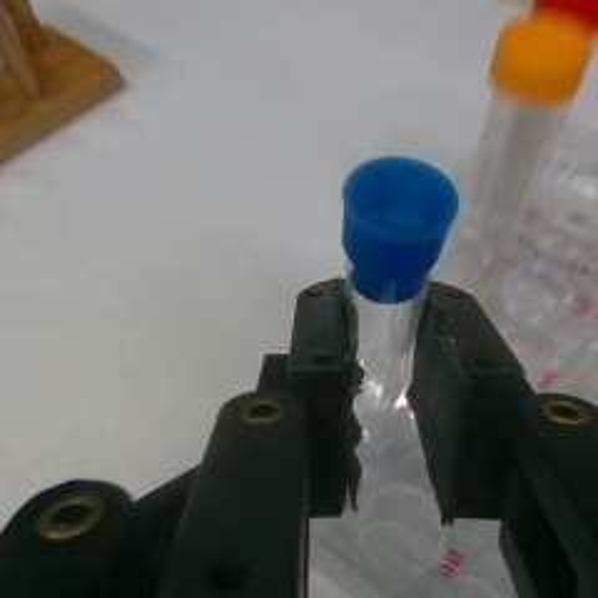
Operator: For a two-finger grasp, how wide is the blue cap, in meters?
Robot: 0.012
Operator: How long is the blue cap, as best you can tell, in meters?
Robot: 0.019
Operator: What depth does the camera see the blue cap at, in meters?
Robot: 0.066
